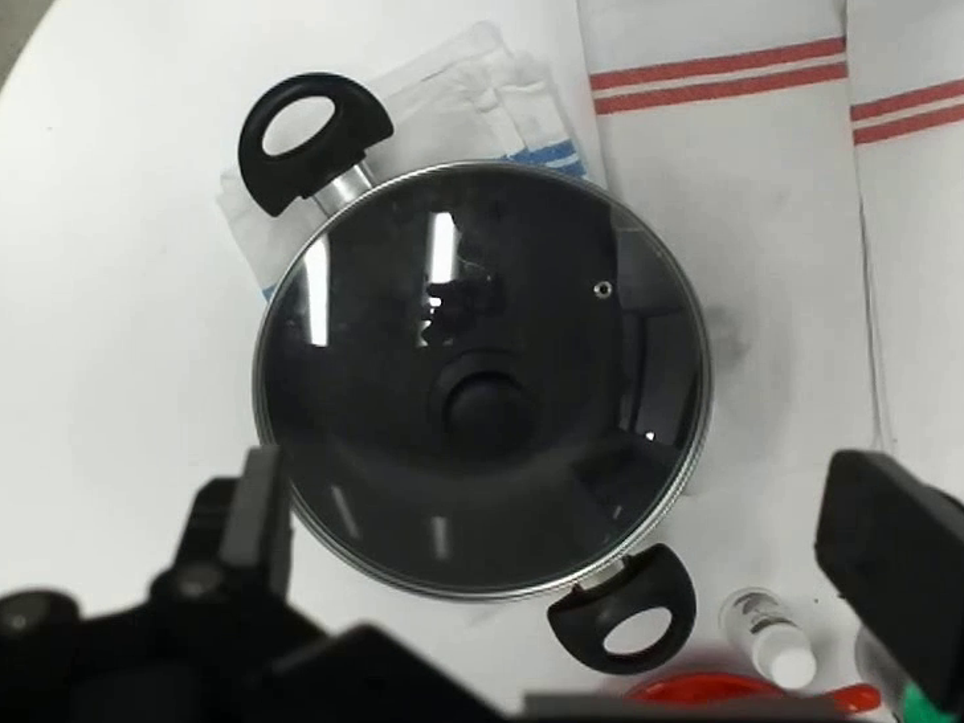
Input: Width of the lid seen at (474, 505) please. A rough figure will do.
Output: 25 cm
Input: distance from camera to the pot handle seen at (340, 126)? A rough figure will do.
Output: 51 cm
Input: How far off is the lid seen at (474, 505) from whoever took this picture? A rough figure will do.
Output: 56 cm
